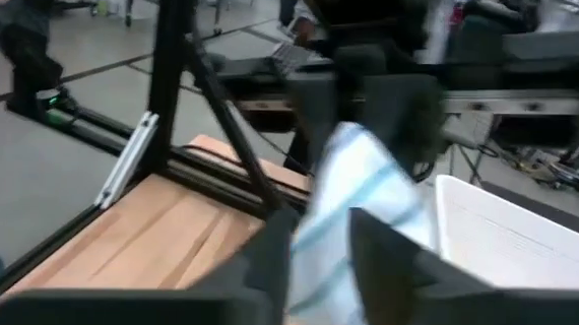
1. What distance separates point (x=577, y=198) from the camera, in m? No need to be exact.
3.52 metres
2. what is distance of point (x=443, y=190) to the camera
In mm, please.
368 millimetres
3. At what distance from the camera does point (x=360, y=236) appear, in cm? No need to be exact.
9 centimetres
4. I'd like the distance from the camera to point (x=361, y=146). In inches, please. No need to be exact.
5 inches
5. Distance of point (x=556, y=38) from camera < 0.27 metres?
yes
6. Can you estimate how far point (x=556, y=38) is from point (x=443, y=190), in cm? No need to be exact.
27 centimetres
